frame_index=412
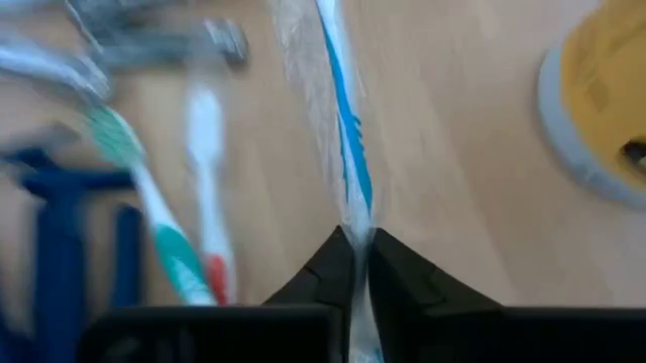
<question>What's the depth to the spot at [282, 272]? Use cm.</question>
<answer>14.6 cm.</answer>
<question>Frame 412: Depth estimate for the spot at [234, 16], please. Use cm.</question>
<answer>17.9 cm.</answer>
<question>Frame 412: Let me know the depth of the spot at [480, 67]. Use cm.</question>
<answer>18.5 cm.</answer>
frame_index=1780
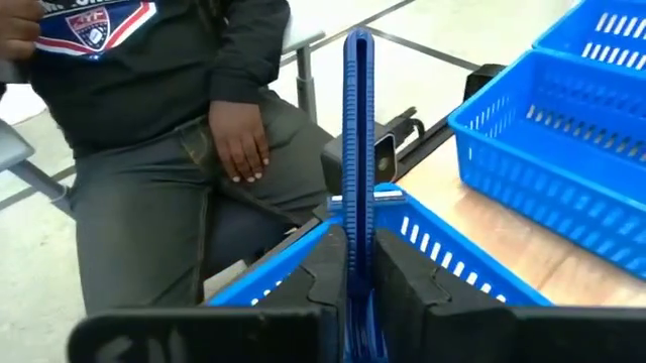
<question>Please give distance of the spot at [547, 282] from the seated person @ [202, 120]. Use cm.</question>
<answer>51.0 cm.</answer>
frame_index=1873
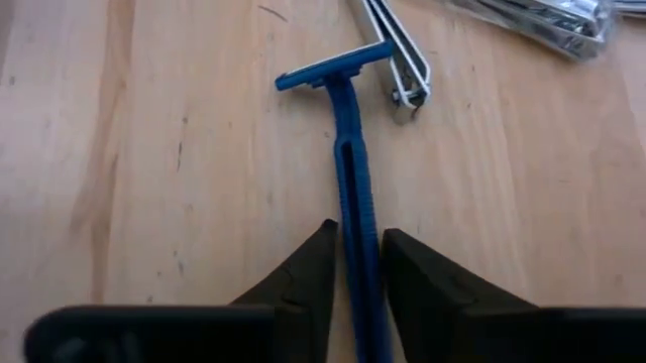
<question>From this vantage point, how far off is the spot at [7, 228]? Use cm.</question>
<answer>9.3 cm.</answer>
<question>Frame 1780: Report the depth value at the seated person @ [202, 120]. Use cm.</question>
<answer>54.0 cm.</answer>
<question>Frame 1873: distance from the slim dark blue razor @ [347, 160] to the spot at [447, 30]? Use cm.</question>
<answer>5.8 cm.</answer>
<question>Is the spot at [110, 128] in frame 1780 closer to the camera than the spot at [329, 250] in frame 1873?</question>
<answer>No.</answer>
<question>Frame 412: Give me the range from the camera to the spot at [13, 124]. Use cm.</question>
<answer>15.2 cm.</answer>
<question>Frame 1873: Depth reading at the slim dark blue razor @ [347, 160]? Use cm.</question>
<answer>10.1 cm.</answer>
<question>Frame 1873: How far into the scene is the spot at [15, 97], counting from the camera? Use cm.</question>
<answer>9.9 cm.</answer>
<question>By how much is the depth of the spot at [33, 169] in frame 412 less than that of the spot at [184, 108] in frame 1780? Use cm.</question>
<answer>35.5 cm.</answer>
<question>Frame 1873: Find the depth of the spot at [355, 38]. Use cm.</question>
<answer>10.8 cm.</answer>
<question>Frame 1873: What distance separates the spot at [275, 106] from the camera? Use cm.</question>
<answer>10.3 cm.</answer>
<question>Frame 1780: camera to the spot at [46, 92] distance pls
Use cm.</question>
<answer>42.3 cm.</answer>
